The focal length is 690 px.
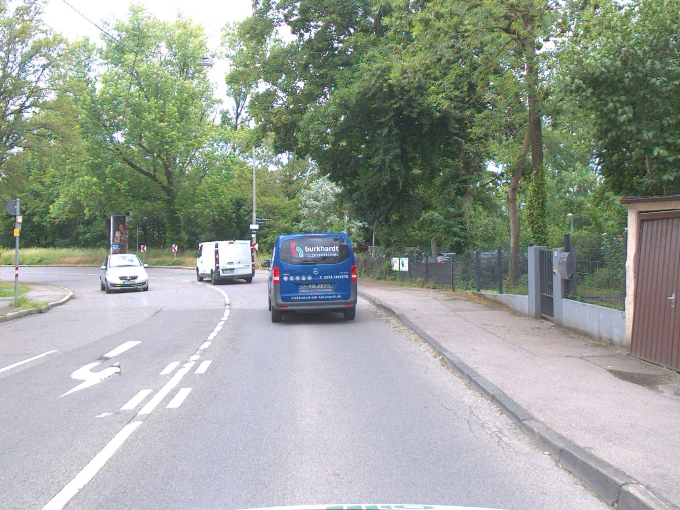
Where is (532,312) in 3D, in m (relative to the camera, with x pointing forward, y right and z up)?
(14.38, 4.05, -1.15)

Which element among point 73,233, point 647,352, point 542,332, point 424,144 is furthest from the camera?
point 73,233

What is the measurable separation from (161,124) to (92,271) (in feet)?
36.7

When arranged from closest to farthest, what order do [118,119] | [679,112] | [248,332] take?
1. [679,112]
2. [248,332]
3. [118,119]

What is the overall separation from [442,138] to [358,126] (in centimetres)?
357

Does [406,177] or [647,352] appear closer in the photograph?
[647,352]

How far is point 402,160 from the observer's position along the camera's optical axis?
2613cm

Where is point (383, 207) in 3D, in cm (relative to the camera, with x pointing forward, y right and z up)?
(2794, 179, 185)

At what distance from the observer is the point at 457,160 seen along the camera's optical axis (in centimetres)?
2666

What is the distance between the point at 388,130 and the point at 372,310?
984cm

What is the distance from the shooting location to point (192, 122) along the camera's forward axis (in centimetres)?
5272

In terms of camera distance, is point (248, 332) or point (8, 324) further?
point (8, 324)

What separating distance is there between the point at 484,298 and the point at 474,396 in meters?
11.4

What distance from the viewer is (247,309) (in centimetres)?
1840

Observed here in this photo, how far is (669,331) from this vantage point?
8.65m

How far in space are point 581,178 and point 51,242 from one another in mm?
54753

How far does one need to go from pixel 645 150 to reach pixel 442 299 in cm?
902

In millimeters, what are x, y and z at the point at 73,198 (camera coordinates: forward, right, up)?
(56664, -21950, 4441)

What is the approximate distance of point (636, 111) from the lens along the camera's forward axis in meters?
9.74

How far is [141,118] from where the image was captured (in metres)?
48.8

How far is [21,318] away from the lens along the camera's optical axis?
17.9 meters

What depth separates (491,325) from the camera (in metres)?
12.7

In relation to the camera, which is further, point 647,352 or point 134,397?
point 647,352
